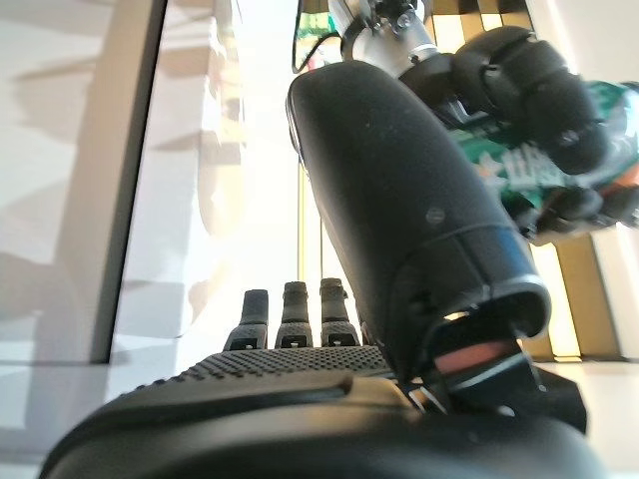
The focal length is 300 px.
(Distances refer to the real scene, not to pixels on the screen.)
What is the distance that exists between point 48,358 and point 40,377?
1.3 cm

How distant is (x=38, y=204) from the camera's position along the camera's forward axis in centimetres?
23.7

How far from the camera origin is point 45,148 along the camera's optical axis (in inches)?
9.82

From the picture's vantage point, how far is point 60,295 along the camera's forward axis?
0.22 meters

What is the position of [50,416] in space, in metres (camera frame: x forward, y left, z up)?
(0.195, 0.171, -0.118)

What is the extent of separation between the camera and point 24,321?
21.4cm

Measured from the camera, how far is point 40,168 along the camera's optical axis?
24.5 cm

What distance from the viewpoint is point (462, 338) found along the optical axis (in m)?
0.05

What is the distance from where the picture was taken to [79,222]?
230 millimetres

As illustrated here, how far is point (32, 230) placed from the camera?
0.761ft

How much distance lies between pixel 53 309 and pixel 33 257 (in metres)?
0.04

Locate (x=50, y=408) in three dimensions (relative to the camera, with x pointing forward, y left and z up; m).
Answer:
(0.197, 0.173, -0.114)

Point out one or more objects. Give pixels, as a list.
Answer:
- can (511, 160)
